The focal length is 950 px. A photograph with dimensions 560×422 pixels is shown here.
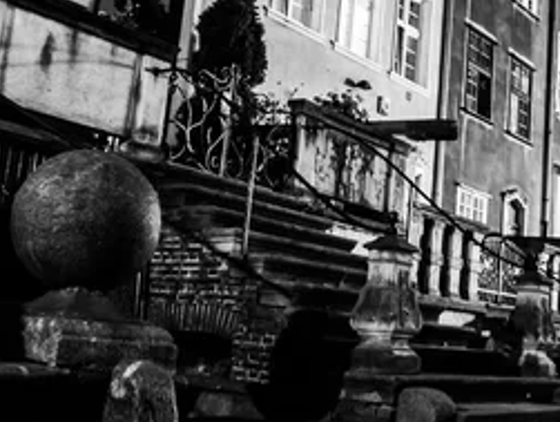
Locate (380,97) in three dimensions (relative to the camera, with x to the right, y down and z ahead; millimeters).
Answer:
(1951, -2217, 18265)

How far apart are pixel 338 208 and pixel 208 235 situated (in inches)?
169

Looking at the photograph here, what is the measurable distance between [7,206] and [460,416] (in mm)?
4529

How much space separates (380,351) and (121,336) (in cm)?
265

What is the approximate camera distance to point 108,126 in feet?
35.3

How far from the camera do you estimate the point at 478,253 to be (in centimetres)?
1556

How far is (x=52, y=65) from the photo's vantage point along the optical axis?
1021cm

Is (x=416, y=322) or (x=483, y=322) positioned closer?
(x=416, y=322)

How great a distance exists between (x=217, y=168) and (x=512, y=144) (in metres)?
12.1

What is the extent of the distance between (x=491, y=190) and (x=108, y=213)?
1614 centimetres

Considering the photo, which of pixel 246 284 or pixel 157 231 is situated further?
pixel 246 284

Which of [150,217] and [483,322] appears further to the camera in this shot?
[483,322]

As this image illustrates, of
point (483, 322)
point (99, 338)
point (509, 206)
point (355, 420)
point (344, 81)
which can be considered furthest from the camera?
point (509, 206)

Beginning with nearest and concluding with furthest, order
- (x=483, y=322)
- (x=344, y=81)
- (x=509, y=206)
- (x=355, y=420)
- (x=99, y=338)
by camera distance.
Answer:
(x=99, y=338) → (x=355, y=420) → (x=483, y=322) → (x=344, y=81) → (x=509, y=206)

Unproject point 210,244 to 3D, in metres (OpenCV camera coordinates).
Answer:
(-0.63, 0.30, 9.04)

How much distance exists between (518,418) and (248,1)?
741 cm

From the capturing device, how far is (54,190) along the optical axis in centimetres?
699

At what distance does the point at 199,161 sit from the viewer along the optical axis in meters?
12.6

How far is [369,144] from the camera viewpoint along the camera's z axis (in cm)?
1431

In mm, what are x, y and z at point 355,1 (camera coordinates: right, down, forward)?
(1454, -4059, 18041)

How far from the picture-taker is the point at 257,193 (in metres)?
11.6

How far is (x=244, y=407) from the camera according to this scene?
791 centimetres

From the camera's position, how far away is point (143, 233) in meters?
7.20
